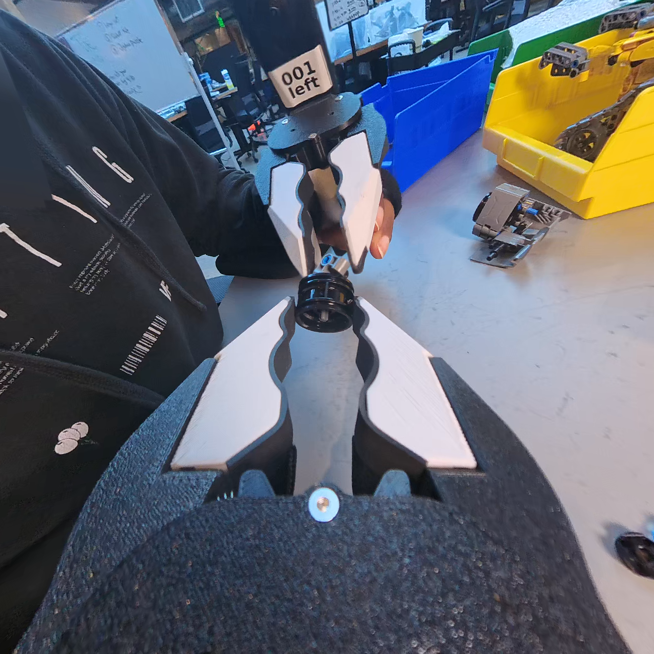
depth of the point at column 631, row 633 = 0.105 m.
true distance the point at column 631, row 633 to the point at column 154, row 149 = 0.474 m.
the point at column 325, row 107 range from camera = 0.203 m.
